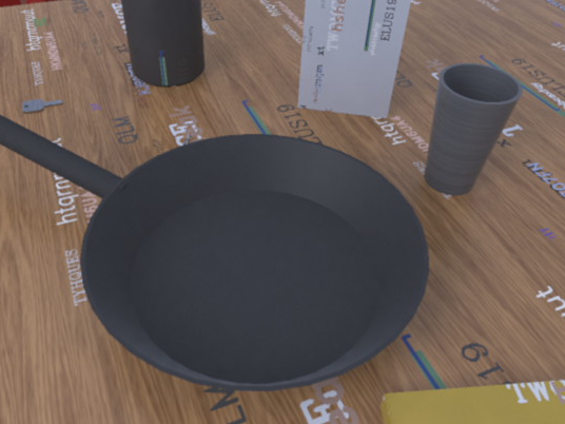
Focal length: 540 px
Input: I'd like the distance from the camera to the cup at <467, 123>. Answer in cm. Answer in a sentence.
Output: I'd say 42.8 cm.
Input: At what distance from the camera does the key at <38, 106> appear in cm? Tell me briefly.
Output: 55.8 cm or so.
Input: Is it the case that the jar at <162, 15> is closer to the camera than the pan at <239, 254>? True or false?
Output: False.
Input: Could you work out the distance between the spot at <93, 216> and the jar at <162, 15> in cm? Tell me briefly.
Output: Estimated: 25.4 cm.
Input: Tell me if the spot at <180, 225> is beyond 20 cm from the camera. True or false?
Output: True.
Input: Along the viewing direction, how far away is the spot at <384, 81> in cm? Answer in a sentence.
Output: Its depth is about 54.4 cm.
